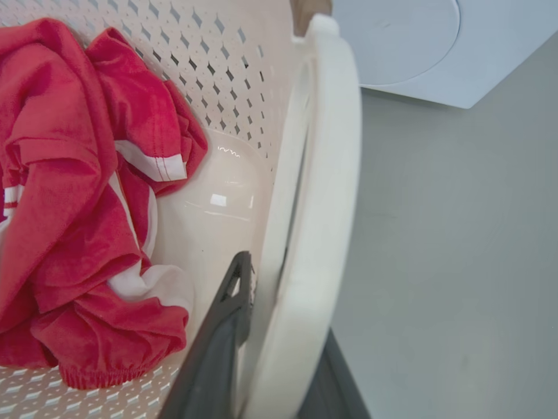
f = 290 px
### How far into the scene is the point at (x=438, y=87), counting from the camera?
About 23.2 cm.

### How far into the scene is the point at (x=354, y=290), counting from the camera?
About 20.5 cm.

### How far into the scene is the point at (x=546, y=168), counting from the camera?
About 21.2 cm.

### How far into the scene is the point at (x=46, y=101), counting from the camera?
About 15.0 cm.

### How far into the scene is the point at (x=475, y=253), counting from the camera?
About 20.3 cm.

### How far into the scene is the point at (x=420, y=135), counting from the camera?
About 22.9 cm.

